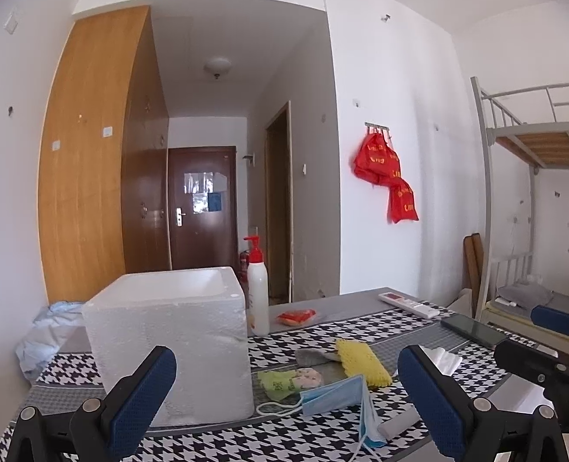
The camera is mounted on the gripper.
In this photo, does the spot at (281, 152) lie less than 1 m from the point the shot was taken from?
no

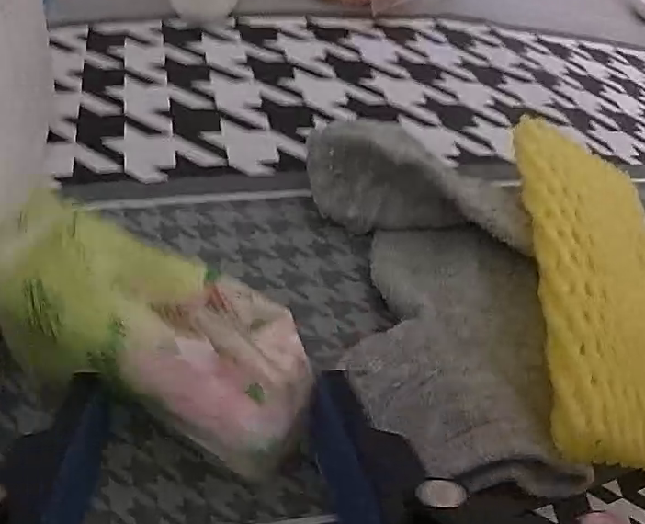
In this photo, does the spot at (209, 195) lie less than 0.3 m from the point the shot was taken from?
yes

